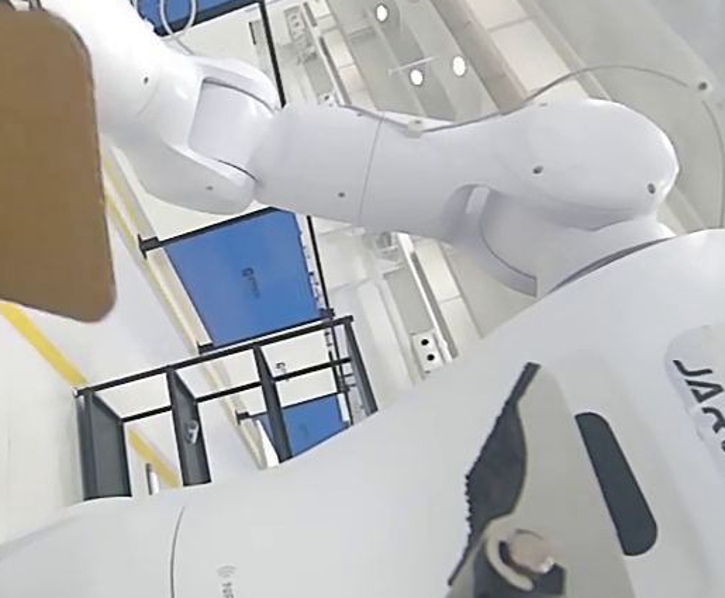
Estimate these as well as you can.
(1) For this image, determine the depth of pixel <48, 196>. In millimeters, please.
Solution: 78 millimeters
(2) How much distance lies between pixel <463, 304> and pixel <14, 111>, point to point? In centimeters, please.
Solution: 567.7 centimeters
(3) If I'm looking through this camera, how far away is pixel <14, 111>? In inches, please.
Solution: 2.8 inches
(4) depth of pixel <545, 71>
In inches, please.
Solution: 210.5 inches
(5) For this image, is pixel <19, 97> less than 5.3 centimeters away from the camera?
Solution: no
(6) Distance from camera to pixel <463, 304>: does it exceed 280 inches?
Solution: no
